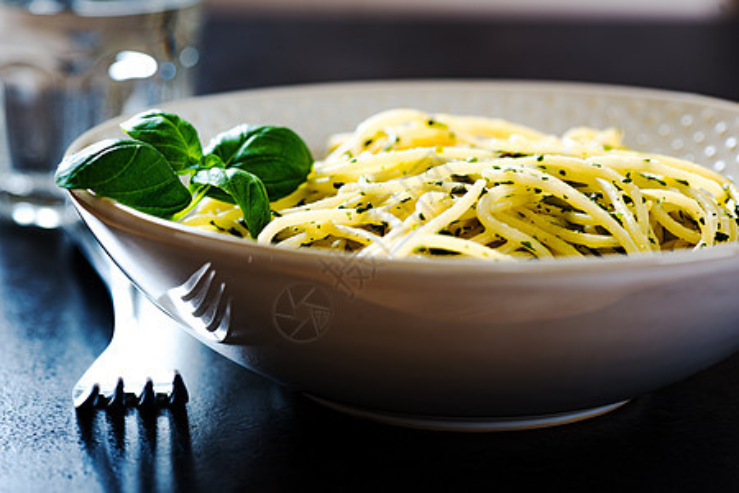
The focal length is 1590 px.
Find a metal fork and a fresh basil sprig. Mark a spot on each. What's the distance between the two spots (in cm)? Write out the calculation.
Metal fork: pixel (127, 347), depth ~ 41.8 cm
Fresh basil sprig: pixel (191, 166), depth ~ 43.9 cm
Difference in the image plane ~ 5.1 cm
Depth difference = 43.9 - 41.8 = 2.1 cm
Total distance = sqrt(difference in the image plane**2 + depth difference**2) = sqrt(5.1**2 + 2.1**2) = 5.5 cm
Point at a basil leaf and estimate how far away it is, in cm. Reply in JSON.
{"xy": [125, 176], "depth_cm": 39.2}
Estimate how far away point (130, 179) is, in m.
0.393
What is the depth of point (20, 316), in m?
0.480
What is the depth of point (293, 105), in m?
0.534
